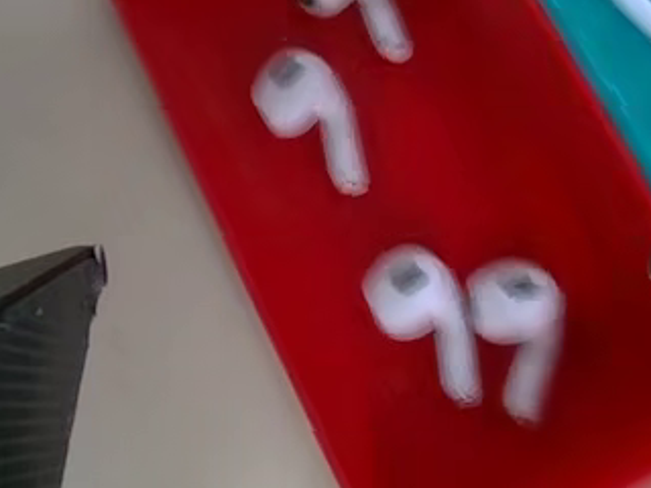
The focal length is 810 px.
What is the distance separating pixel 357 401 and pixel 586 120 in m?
0.077

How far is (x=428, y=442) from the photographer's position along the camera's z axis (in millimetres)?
176

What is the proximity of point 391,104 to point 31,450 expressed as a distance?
13.0 cm

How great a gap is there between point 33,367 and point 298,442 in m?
0.104

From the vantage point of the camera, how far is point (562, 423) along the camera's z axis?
17.4 cm

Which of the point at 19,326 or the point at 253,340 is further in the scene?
the point at 253,340

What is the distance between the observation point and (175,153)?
0.623ft

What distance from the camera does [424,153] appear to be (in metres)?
0.188

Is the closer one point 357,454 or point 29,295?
point 29,295

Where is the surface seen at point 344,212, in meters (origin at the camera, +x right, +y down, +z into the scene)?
(0.005, -0.007, 0.186)

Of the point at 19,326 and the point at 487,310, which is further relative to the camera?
the point at 487,310

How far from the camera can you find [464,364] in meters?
0.176

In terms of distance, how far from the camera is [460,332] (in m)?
0.176

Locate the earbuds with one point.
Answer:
[411, 295]

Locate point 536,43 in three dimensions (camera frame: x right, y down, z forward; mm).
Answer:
(43, -41, 163)

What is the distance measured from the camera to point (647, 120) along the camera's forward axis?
0.638 ft

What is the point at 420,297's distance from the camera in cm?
17.4

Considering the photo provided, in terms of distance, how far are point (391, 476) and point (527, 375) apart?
0.036 m
